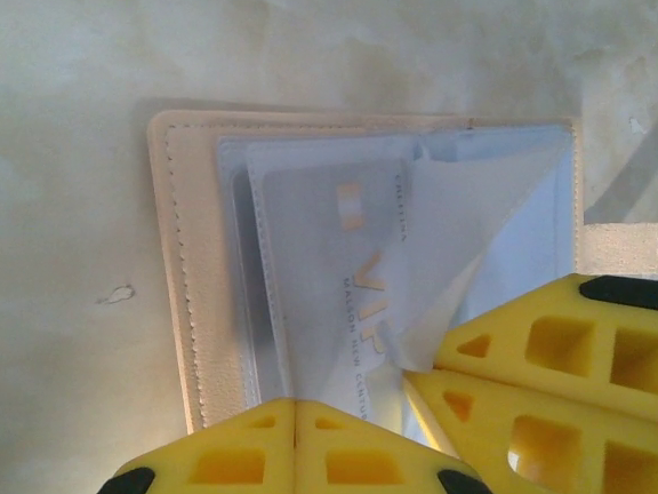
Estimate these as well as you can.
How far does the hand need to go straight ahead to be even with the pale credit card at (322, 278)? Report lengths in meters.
About 0.03 m
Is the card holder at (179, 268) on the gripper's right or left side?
Left
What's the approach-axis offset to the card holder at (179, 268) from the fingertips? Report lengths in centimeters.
About 2 cm
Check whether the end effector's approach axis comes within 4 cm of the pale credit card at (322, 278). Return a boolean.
True
